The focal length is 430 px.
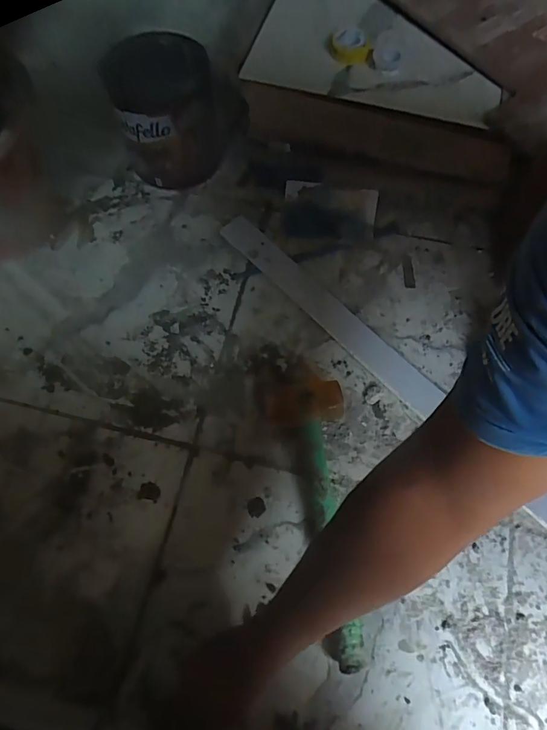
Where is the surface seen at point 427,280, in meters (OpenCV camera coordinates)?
(0.232, -0.128, 0.650)

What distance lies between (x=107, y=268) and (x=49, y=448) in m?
0.279

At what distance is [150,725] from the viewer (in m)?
0.443

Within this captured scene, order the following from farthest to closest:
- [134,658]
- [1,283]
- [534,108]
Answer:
[1,283]
[534,108]
[134,658]

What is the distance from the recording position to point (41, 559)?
0.508m

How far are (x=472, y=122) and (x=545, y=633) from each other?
62.5 cm

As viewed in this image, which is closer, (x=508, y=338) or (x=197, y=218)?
(x=508, y=338)

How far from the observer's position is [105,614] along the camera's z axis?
0.487 metres

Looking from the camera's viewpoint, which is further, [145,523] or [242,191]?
[242,191]

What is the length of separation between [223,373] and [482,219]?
44.2cm

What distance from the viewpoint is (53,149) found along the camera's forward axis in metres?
0.691

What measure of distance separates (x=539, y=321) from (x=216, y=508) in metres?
0.430

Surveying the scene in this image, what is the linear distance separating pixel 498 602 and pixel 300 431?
0.295 metres

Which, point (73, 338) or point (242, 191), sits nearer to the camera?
point (73, 338)

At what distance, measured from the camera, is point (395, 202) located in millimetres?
681

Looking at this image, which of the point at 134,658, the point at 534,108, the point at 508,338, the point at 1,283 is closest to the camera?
the point at 508,338

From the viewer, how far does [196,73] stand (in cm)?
64.6

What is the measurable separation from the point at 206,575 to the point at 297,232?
516mm

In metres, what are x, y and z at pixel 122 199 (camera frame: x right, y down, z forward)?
(-0.259, -0.282, 0.739)

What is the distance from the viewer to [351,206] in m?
0.697

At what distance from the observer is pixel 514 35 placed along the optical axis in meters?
0.629

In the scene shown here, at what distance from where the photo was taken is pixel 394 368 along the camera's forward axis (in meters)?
0.594

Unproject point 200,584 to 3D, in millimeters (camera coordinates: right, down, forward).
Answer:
(-85, 256, 503)
